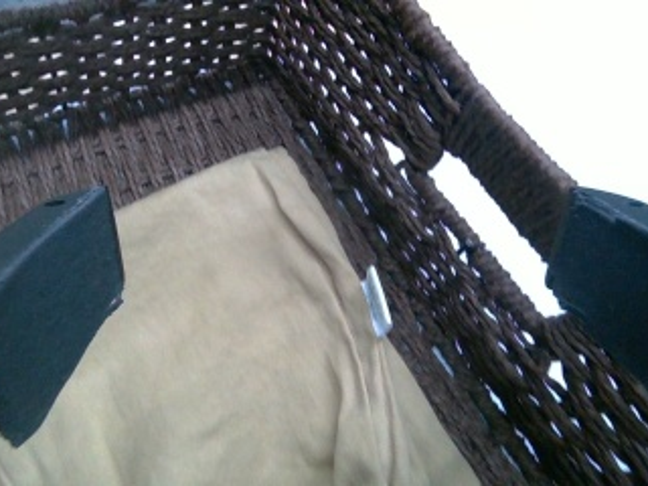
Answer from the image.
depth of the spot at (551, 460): 19.3 centimeters
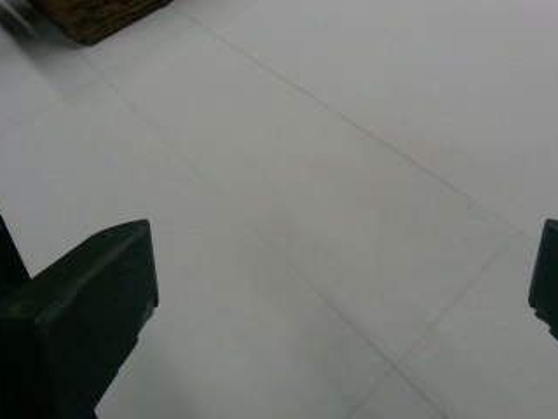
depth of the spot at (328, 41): 29.3 centimeters
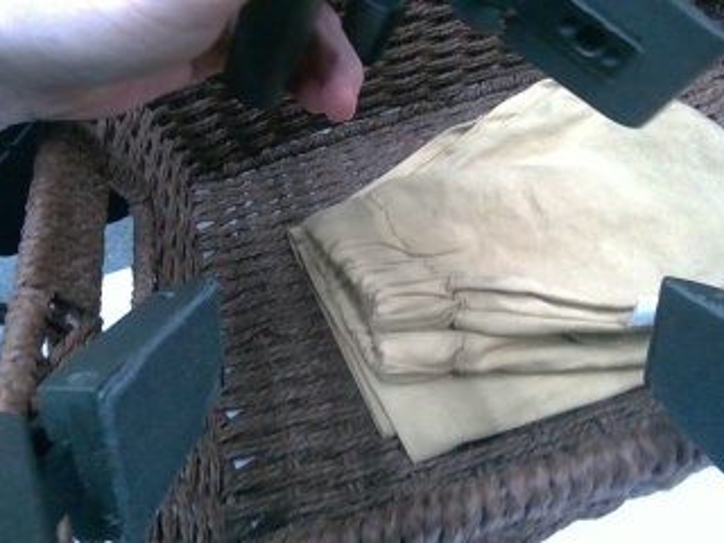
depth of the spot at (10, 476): 5.3 centimeters
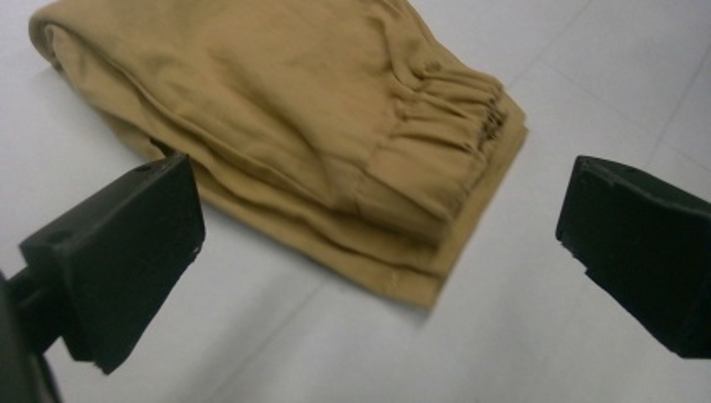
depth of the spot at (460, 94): 16.4 centimeters
